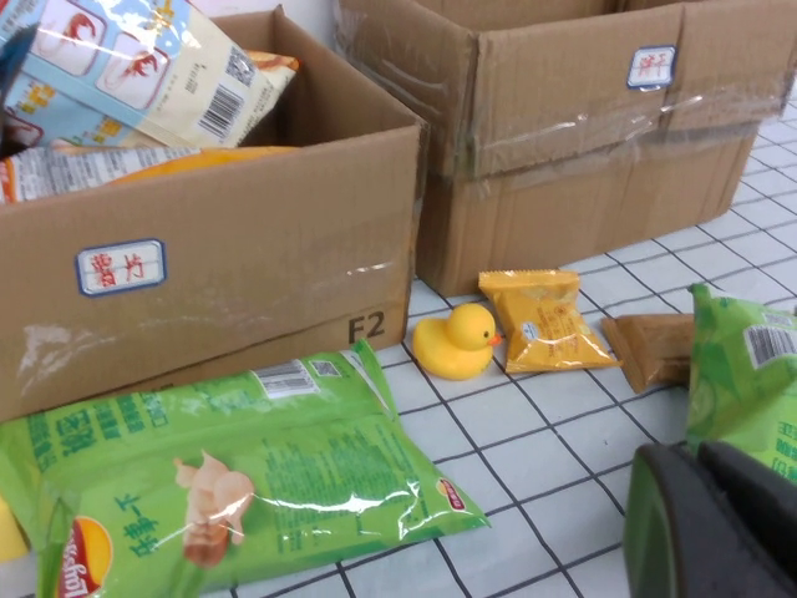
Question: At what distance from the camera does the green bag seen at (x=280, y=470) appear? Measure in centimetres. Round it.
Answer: approximately 33 centimetres

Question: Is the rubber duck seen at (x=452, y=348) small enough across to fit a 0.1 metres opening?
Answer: yes

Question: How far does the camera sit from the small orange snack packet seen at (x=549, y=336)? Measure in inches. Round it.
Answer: approximately 18 inches

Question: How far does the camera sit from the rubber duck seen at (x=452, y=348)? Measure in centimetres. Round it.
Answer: approximately 46 centimetres

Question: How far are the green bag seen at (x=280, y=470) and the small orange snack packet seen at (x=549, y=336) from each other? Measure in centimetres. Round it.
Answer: approximately 21 centimetres

